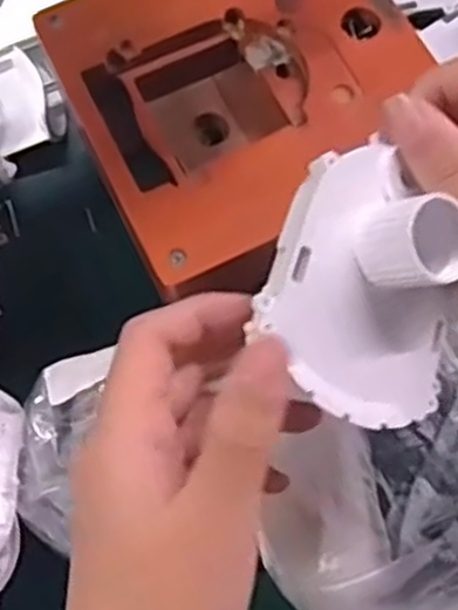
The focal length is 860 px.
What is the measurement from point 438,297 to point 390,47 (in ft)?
0.46

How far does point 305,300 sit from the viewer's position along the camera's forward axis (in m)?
0.26

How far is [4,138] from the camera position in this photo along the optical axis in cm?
43.7

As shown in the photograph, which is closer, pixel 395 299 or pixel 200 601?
pixel 200 601

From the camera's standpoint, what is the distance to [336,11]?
377mm

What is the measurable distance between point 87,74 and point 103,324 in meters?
0.11

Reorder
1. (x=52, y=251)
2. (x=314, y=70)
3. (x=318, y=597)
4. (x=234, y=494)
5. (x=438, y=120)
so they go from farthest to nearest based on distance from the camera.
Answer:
1. (x=52, y=251)
2. (x=314, y=70)
3. (x=318, y=597)
4. (x=438, y=120)
5. (x=234, y=494)

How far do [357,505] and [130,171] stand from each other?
166 millimetres

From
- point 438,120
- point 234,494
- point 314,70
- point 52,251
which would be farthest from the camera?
point 52,251

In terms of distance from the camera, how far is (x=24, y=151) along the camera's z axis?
0.44 metres

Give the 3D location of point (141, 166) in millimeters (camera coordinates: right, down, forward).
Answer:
(-38, -59, 366)

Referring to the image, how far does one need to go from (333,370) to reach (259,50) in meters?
0.19

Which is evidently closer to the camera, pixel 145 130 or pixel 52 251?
pixel 145 130

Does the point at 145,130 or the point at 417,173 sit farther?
the point at 145,130

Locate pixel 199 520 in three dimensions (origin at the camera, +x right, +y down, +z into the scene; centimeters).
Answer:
(-0.8, 5.8, 23.2)

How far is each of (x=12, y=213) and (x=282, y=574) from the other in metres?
0.22

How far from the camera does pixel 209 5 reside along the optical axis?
383 mm

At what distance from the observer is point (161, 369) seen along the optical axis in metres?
0.26

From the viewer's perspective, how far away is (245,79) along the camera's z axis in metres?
0.40

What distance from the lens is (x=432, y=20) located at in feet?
1.47

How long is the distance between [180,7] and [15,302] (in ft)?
0.52

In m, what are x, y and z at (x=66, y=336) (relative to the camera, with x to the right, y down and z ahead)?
(-0.074, 0.014, 0.394)

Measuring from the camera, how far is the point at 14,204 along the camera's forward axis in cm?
43.1
